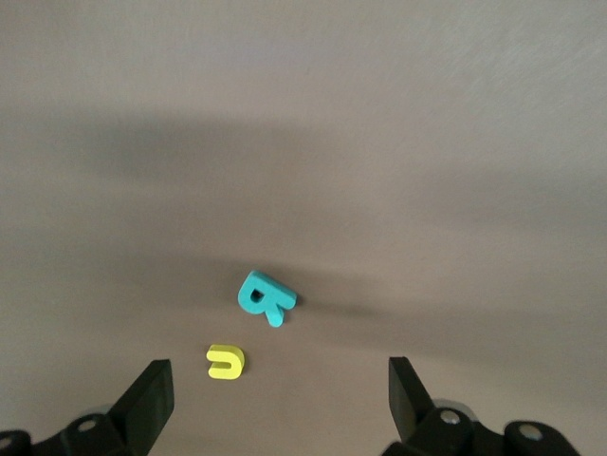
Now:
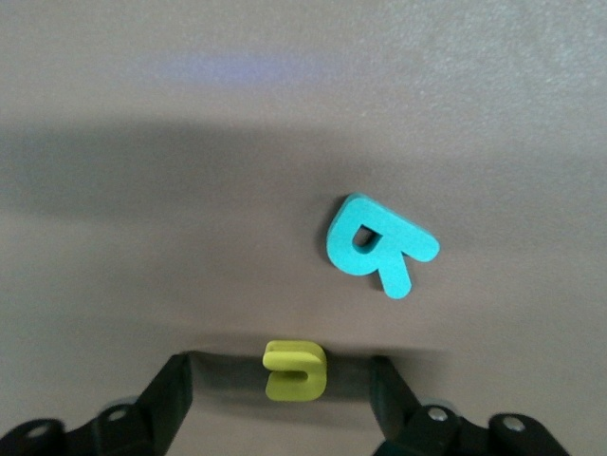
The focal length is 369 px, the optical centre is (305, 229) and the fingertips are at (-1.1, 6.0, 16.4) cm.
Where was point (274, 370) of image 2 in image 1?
[213, 361]
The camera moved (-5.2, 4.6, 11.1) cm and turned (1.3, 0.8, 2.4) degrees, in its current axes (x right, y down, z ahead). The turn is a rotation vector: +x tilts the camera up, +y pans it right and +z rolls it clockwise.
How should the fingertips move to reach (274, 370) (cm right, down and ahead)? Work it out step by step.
Match in image 1: (213, 361)
Lens distortion: small
Corrected for the turn = (213, 361) rotated by (-1.3, -0.8, -2.4) degrees = (213, 375)
Shift in x = 213 - 274 = -61 px
Pixels from centre = 213 - 305 = -92 px
Depth = (focal length * move right - pixels from centre * move ahead) / shift = (369 * (-5.2) - (-92) * 11.1) / (-61) = (-1918.8 - (-1021.2)) / (-61) = -897.6 / (-61) = 14.7 cm
Right of the camera = (x - centre x) * depth / focal length = (274 - 305) * 14.7 / 369 = -1.2 cm
Down from the camera = (y - centre y) * depth / focal length = (370 - 229) * 14.7 / 369 = 5.6 cm
Offset = (right, down, depth) - fingertips = (-1.2, 5.6, 14.7) - (-1.1, 6.0, 16.4) = (-0.1, -0.4, -1.7) cm
Between the fingers? yes
